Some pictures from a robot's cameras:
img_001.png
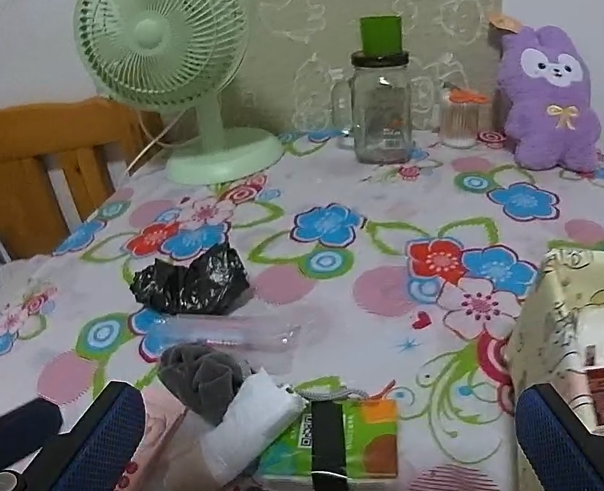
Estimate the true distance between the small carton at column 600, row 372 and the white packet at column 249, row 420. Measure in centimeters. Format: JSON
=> {"estimate_cm": 17.3}
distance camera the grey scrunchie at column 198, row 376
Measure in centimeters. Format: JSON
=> {"estimate_cm": 24.0}
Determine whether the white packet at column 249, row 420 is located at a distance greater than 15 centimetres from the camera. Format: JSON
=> {"estimate": true}
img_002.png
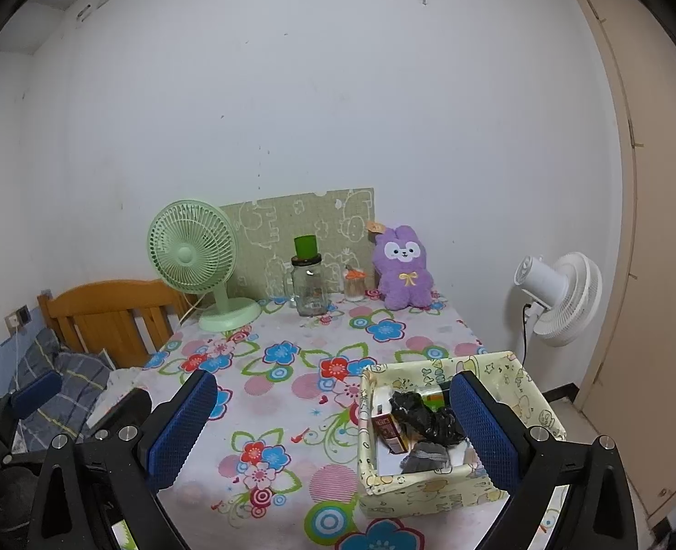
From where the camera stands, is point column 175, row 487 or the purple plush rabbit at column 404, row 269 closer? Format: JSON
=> {"estimate": "point column 175, row 487"}
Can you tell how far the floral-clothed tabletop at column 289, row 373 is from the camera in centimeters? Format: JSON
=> {"estimate_cm": 47.1}
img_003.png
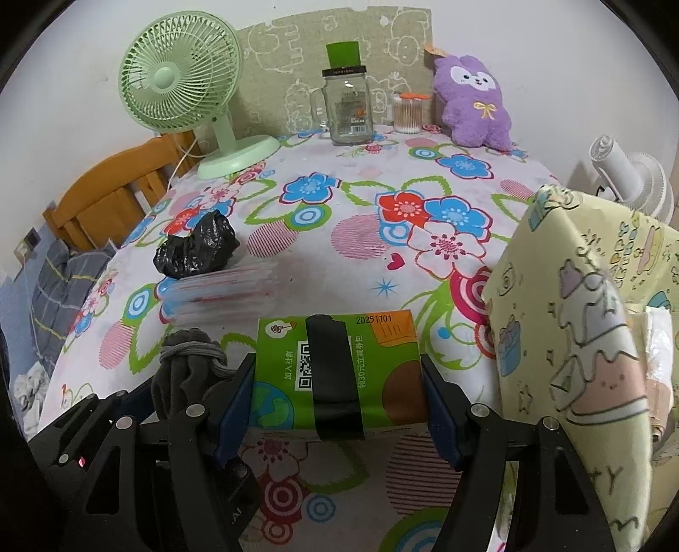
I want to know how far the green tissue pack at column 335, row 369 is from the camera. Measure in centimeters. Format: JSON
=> {"estimate_cm": 10.2}
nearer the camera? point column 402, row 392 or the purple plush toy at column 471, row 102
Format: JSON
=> {"estimate": "point column 402, row 392"}
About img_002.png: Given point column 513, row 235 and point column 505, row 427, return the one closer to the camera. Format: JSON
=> {"estimate": "point column 505, row 427"}
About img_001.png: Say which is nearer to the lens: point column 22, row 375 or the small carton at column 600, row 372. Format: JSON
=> {"estimate": "small carton at column 600, row 372"}
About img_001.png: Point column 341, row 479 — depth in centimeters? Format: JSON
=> {"estimate_cm": 20.4}
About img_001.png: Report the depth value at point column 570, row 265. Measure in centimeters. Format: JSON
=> {"estimate_cm": 20.7}
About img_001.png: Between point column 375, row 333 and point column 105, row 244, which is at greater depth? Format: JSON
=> {"estimate": "point column 105, row 244"}
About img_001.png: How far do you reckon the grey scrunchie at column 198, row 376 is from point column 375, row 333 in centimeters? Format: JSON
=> {"estimate_cm": 13.7}
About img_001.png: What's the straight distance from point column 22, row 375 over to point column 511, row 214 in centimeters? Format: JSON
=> {"estimate_cm": 49.2}
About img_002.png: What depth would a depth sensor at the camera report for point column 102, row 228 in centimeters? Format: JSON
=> {"estimate_cm": 72.1}
